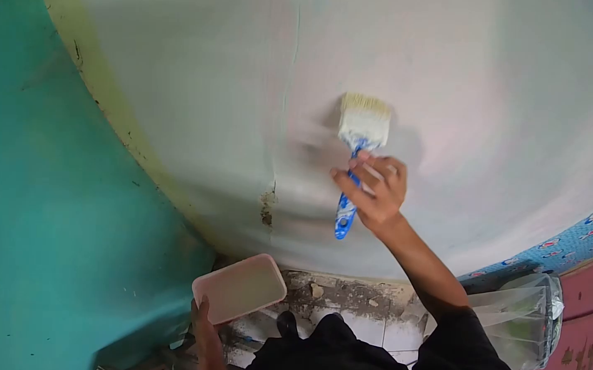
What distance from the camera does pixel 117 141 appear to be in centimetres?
48.2

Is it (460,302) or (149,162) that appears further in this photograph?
(149,162)

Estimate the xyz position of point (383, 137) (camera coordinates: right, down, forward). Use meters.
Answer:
(0.111, -0.059, 0.307)

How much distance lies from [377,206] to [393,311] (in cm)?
144.5

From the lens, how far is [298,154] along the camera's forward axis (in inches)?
17.57

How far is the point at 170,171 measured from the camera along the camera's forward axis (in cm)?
61.2

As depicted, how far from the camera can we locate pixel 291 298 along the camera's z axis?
1.413 m

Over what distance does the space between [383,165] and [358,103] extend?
0.084 meters

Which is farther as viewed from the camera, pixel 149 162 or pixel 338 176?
pixel 149 162

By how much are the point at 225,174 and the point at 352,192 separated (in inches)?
13.98

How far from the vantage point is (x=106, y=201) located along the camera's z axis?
0.478 metres

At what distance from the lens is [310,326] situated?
1342mm

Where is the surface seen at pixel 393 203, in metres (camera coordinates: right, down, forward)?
(0.120, 0.023, 0.301)

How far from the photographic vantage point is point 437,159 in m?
0.391

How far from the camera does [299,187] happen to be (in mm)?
547

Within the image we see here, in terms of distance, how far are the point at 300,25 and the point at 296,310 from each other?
146.5 centimetres

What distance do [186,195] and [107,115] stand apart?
0.370m

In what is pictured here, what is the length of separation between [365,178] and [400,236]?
13.6cm

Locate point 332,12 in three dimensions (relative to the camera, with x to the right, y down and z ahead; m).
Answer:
(0.041, -0.174, 0.215)

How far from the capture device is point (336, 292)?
1.448 meters
